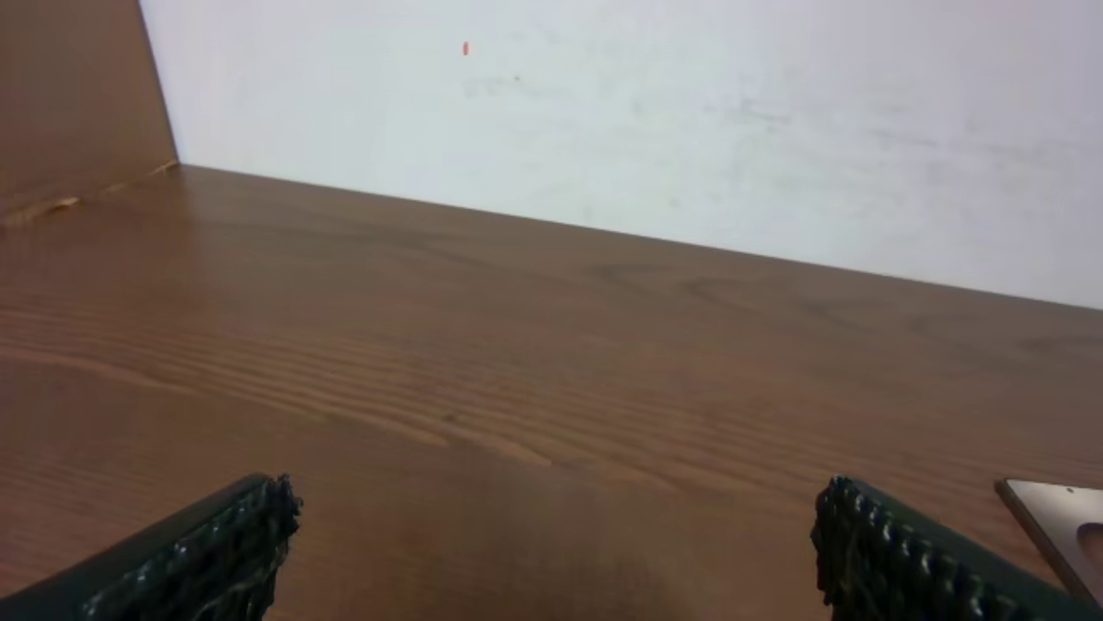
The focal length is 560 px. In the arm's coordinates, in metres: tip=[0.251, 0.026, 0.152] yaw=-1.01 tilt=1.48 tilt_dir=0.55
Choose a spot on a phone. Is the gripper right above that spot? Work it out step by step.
Phone: at (1055, 520)
Going straight down, the gripper lands: below the image
Gap right in the image ≈ 0.305 m
Gap up in the image ≈ 0.145 m
Image right, in the arm's axes = (cos(yaw), sin(yaw)) = (cos(-1.01), sin(-1.01)) = (0.532, -0.847)
Image up, in the arm's axes = (-sin(yaw), cos(yaw)) = (0.847, 0.532)
Move = gap right × image right + gap up × image up = 0.305 × (0.532, -0.847) + 0.145 × (0.847, 0.532) = (0.285, -0.181) m
New position = tip + move = (0.251, 0.026) + (0.285, -0.181) = (0.536, -0.155) m
Length of the move = √(0.285² + (-0.181)²) = 0.338 m
Lined up (within 0.02 m)? 0.338 ≥ 0.02, so no
